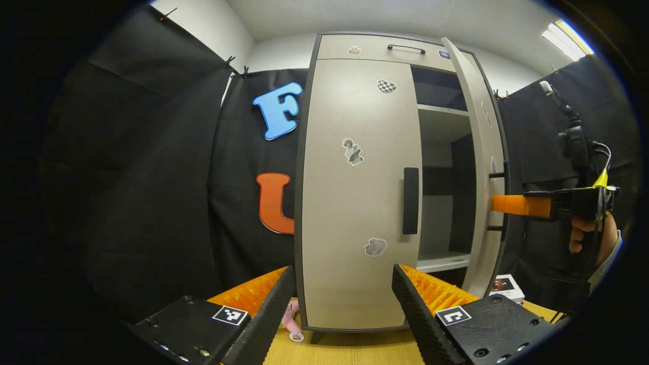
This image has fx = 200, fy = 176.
Query: Compared with point (305, 185), is point (189, 164) closer to the camera?
[A] Yes
[B] No
Result: [B]
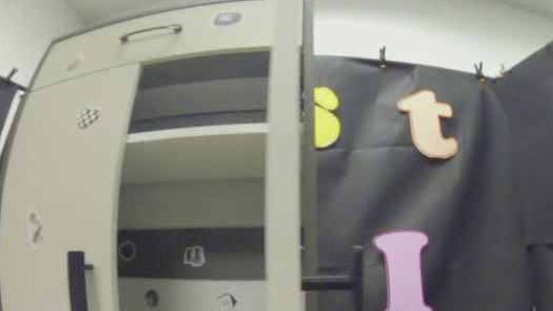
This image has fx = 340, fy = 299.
Query: Compared with point (128, 200), is point (281, 121) closer to the camera?
[A] Yes
[B] No
Result: [A]
